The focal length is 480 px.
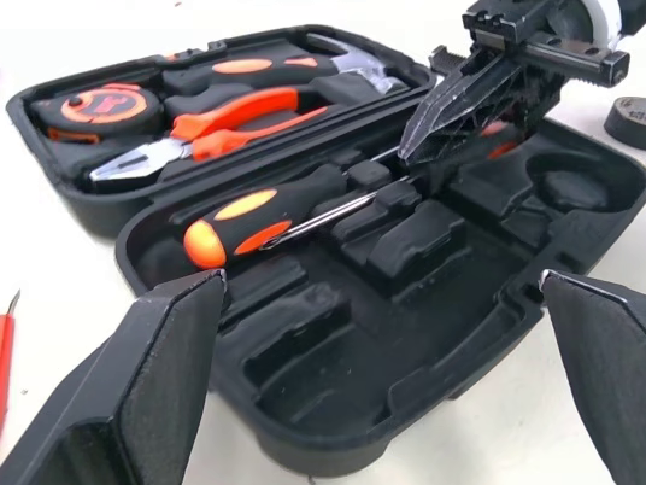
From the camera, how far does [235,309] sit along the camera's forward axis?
18.2 centimetres

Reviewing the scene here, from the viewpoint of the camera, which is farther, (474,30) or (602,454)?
(474,30)

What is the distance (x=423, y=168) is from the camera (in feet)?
0.80

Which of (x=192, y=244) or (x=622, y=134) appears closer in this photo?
(x=192, y=244)

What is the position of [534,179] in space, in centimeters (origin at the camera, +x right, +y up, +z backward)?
(11.3, 3.4, -25.4)

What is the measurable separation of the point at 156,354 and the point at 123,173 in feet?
0.62

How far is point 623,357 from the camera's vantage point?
7.2cm

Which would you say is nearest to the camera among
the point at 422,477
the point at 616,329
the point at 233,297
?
the point at 616,329

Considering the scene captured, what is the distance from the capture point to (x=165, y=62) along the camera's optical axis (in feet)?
1.06

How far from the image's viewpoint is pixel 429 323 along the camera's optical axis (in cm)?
18.7

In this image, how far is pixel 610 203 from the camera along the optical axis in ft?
0.80

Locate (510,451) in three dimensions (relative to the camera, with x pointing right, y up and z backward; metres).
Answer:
(0.063, -0.071, -0.155)

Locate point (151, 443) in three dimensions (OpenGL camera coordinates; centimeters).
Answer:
(-2.4, -2.8, -6.6)

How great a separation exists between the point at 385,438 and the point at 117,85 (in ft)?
0.87

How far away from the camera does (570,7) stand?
222 mm

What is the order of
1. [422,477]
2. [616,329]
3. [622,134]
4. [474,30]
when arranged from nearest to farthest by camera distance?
[616,329], [422,477], [474,30], [622,134]

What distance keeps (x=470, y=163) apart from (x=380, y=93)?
3.55 inches

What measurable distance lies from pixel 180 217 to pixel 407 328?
0.358 ft

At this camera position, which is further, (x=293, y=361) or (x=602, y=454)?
(x=293, y=361)

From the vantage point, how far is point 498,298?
0.603 ft

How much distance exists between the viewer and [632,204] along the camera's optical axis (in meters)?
0.23

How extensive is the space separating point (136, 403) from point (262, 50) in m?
0.33

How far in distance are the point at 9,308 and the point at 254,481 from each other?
0.13 metres
